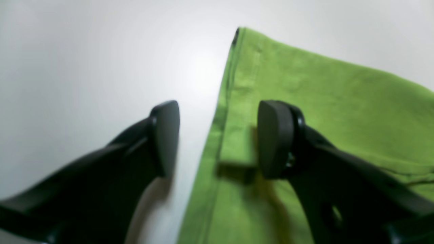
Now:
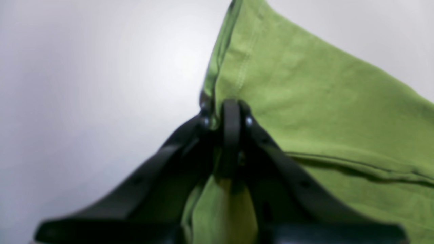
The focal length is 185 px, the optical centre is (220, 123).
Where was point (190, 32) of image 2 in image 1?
[200, 72]
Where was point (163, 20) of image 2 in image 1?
[177, 66]
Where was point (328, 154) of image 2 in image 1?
hidden
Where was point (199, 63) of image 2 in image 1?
[210, 97]
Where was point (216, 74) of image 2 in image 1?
[225, 106]
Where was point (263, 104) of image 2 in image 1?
hidden
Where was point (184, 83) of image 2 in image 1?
[200, 117]
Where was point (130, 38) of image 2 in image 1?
[154, 85]
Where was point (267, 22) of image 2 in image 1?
[266, 52]
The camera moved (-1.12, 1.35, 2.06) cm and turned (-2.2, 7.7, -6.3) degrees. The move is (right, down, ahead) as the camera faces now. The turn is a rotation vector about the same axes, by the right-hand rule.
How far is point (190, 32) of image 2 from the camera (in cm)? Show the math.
In image 1: (200, 72)
Lens distortion: small
Without the rotation = (200, 72) rotated by (2.2, -7.7, 6.3) degrees = (180, 60)
Disparity in y = 60 - 32 = 28 px
Pixels from centre = 60 - 123 = -63 px
Depth = (focal length * move down - pixels from centre * move ahead) / disparity = (185 * 1.35 - (-63) * 2.06) / 28 = (249.75 - (-129.78)) / 28 = 379.53 / 28 = 13.6 cm
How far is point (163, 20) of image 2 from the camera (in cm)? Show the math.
In image 1: (177, 66)
Lens distortion: small
Without the rotation = (177, 66) rotated by (2.2, -7.7, 6.3) degrees = (156, 50)
Disparity in y = 50 - 20 = 30 px
Pixels from centre = 50 - 123 = -73 px
Depth = (focal length * move down - pixels from centre * move ahead) / disparity = (185 * 1.35 - (-73) * 2.06) / 30 = (249.75 - (-150.38)) / 30 = 400.13 / 30 = 13.3 cm
